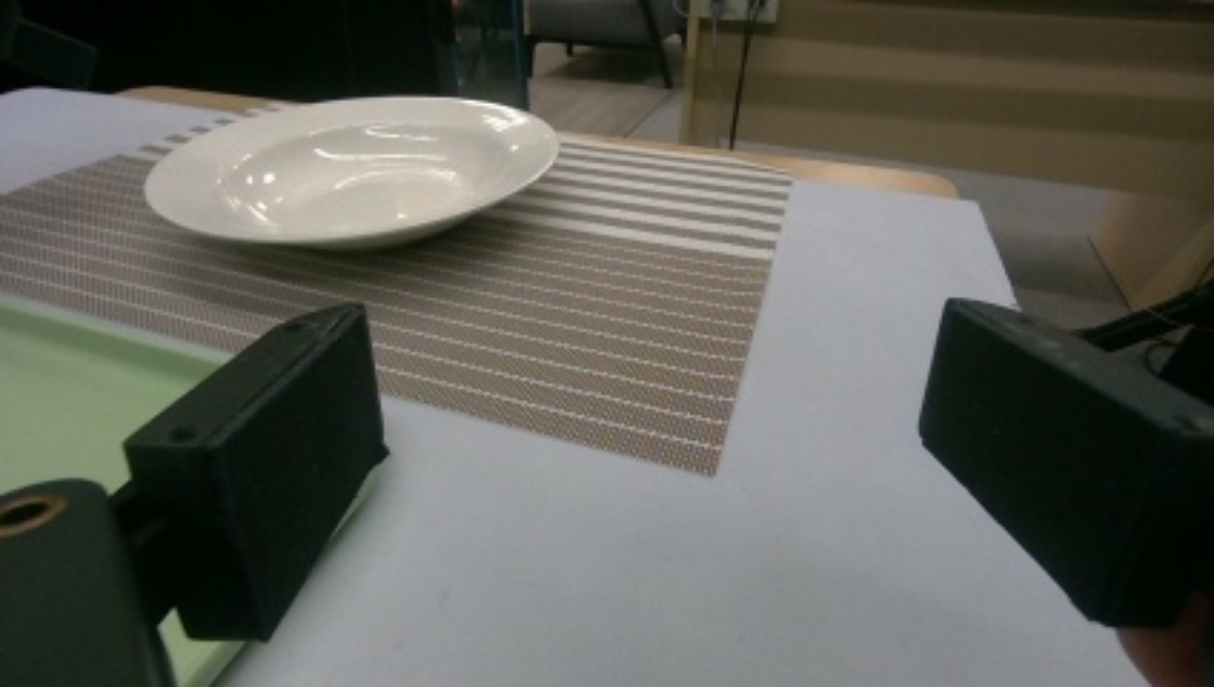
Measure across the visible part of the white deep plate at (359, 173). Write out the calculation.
Physical size ≈ 20.0 cm
Opposite edges: (153, 173), (542, 173)
Apparent size = 542 - 153 = 389 px
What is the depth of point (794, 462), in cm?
20.9
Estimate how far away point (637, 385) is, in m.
0.241
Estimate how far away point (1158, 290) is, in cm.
150.7
